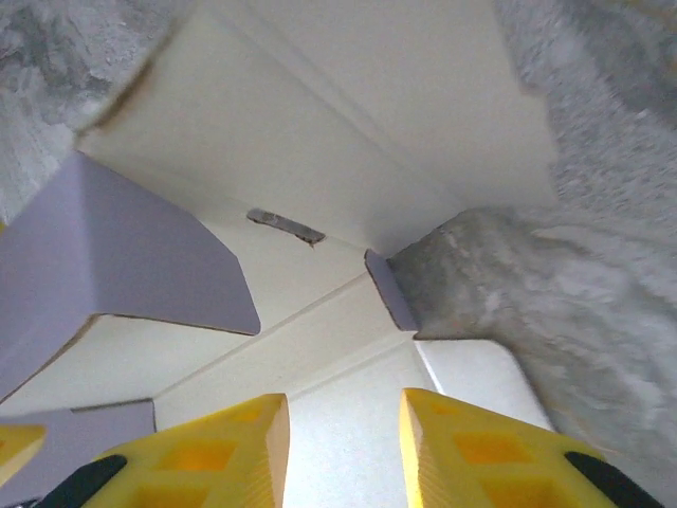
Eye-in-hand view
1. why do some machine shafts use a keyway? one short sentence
A key fitted in the keyway stops the gear or pulley from slipping around the shaft.
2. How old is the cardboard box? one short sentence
The photo doesn't show how old the box is, so I can't tell.
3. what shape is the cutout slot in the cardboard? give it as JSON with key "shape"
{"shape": "long narrow slot"}
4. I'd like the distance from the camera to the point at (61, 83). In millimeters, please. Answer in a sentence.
The point at (61, 83) has a depth from the camera of 356mm.
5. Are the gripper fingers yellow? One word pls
Yes
